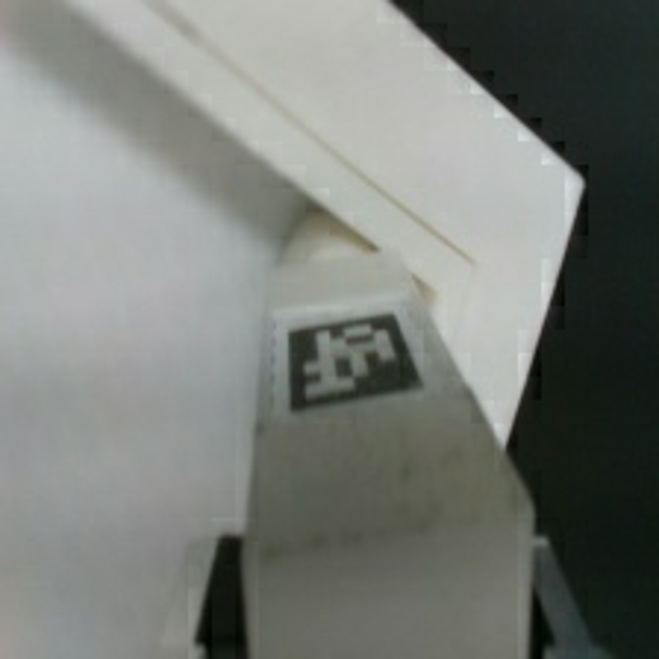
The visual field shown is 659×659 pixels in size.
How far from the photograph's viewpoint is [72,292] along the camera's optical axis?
0.132m

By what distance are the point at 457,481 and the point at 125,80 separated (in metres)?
0.106

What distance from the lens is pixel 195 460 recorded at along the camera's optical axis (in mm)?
145

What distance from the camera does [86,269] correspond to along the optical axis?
0.132 metres

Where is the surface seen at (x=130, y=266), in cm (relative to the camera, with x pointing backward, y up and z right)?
(-13.3, 0.9, -5.8)

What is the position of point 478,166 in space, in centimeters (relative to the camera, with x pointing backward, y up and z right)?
(-11.2, 2.1, 3.4)

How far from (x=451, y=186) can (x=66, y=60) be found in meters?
0.101

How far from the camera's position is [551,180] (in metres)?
0.115

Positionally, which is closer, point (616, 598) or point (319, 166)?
point (319, 166)

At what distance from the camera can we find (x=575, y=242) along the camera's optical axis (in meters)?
0.147

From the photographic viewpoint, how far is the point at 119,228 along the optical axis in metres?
0.131

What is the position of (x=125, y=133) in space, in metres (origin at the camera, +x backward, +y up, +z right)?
(-0.126, 0.029, -0.057)

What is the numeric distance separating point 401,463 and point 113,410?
0.105 metres

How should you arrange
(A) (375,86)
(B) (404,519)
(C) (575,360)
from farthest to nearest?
(C) (575,360)
(A) (375,86)
(B) (404,519)

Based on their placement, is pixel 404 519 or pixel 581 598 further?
pixel 581 598

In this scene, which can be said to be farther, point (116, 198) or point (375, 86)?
point (116, 198)

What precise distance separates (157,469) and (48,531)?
3.5cm

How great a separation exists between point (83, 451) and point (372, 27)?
0.109 metres

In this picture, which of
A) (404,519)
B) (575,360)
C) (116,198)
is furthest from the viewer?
(575,360)

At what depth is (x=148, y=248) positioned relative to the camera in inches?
5.22

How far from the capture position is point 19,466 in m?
0.139

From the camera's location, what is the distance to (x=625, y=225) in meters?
0.148
